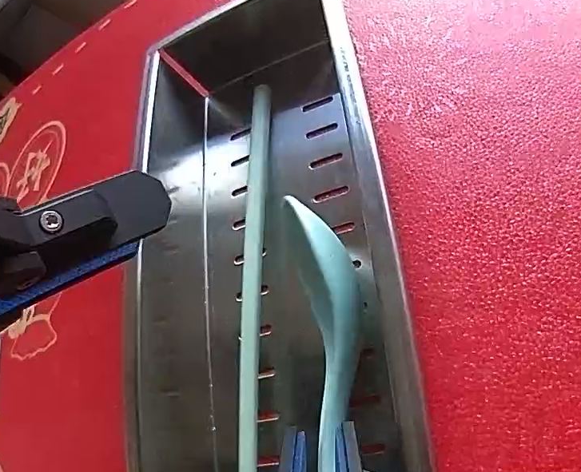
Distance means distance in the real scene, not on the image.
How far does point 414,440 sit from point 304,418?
0.204ft

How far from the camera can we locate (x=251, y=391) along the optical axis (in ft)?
0.55

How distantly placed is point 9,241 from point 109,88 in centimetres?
24.3

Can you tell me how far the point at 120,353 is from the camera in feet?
0.69

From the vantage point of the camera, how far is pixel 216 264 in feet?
0.66

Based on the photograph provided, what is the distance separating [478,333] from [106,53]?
1.058 ft

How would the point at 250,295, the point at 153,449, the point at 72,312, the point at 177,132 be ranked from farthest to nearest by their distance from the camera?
the point at 72,312, the point at 177,132, the point at 250,295, the point at 153,449

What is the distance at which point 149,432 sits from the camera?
0.14 meters

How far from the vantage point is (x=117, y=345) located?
214 millimetres

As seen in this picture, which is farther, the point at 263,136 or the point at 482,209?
the point at 263,136

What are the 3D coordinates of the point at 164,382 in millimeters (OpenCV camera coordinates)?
(-43, 48, 157)

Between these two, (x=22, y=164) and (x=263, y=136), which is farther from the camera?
(x=22, y=164)

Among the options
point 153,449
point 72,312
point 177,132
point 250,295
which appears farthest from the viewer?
point 72,312

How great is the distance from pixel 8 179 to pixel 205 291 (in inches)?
9.83

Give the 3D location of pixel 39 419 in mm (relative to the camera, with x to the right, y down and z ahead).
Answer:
(-136, 92, 225)

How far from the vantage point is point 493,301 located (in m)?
0.15

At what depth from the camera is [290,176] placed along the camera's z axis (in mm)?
202

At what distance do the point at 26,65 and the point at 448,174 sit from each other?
1197mm

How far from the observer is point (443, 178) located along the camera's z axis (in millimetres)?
171

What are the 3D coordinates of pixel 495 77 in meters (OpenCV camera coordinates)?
(0.079, -0.065, 0.177)

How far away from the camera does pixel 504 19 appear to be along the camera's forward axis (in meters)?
0.19

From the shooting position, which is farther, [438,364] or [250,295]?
[250,295]

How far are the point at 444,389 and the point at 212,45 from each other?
0.18 metres
